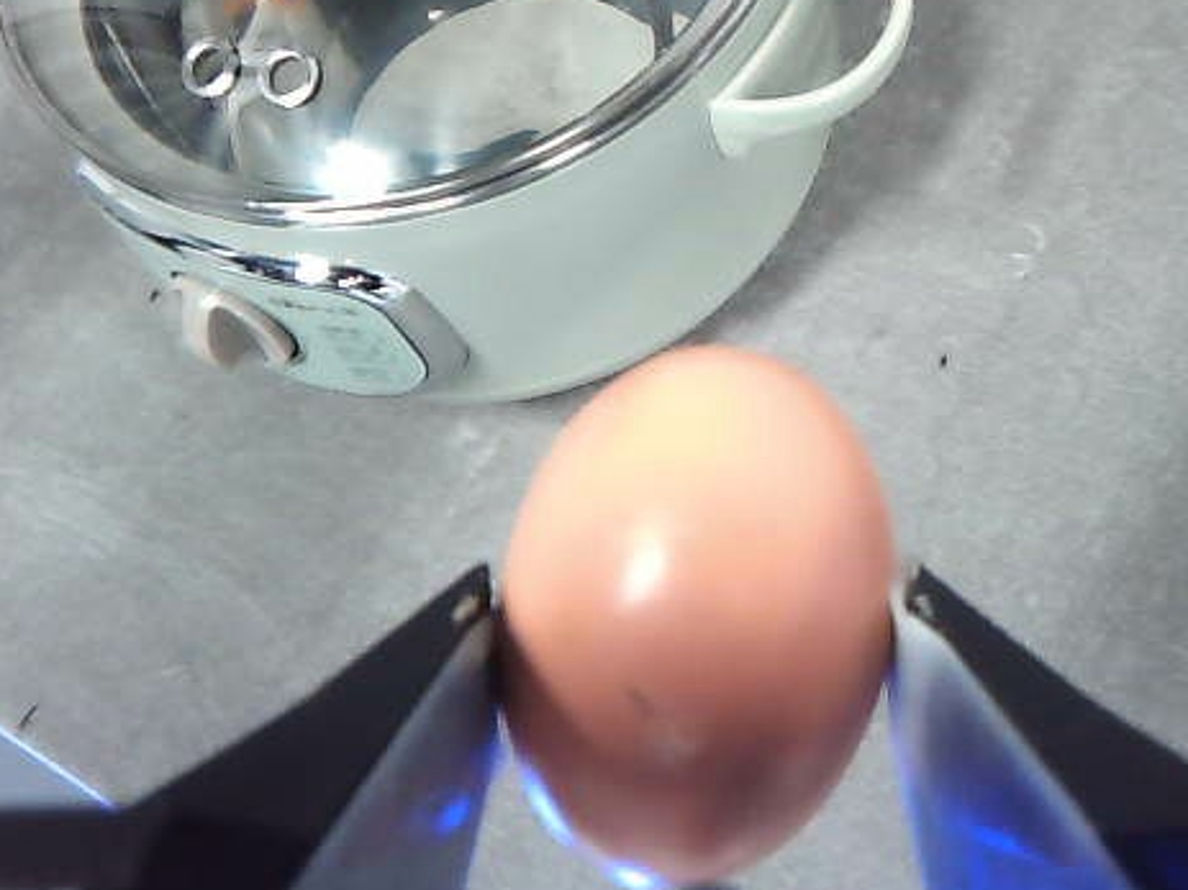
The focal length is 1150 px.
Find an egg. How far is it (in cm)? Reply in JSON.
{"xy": [701, 565], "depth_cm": 10.6}
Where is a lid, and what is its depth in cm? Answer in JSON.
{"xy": [273, 29], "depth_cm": 42.5}
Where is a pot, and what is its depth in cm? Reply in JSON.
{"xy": [450, 111], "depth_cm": 42.3}
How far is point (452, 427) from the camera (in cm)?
41.2
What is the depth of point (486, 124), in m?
0.414
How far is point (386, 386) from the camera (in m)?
0.354
